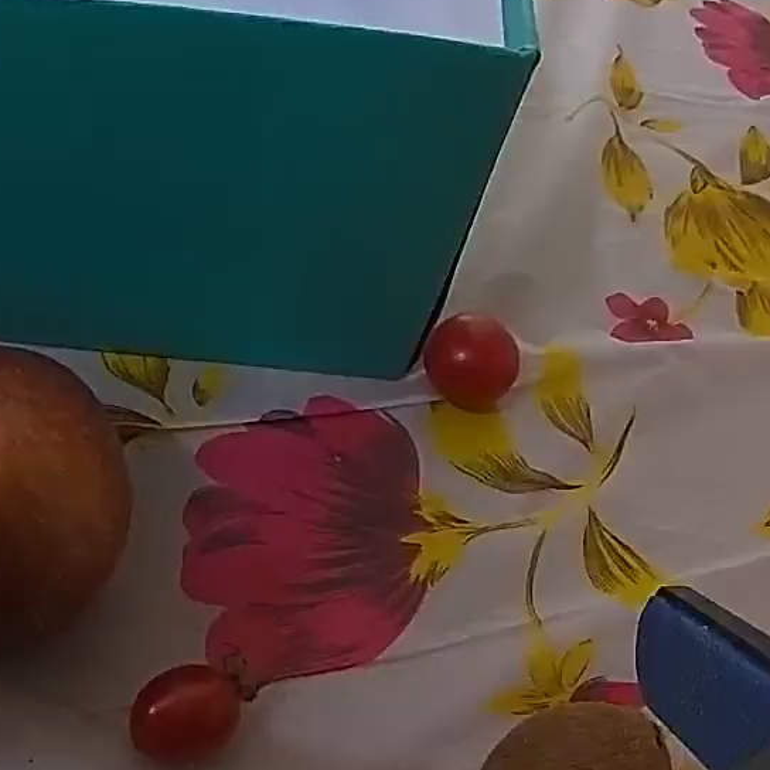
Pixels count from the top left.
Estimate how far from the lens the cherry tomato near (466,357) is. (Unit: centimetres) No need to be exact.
Approximately 28 cm.

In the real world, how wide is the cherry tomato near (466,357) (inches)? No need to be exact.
My estimate is 1 in.

